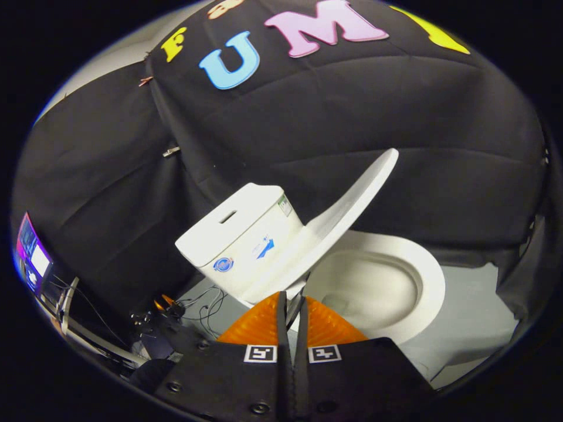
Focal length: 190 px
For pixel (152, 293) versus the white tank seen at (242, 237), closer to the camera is the white tank seen at (242, 237).
